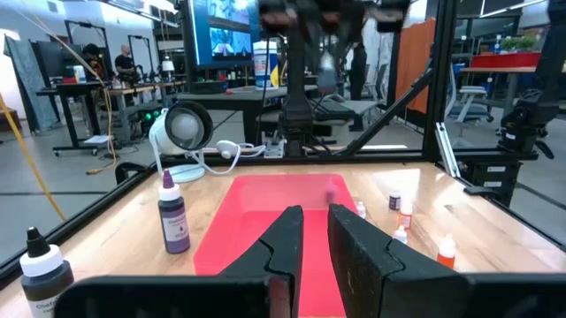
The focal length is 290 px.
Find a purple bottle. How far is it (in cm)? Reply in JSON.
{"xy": [172, 212], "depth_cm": 38.9}
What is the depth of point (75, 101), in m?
4.150
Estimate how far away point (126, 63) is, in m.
3.963
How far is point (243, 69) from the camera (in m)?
2.056
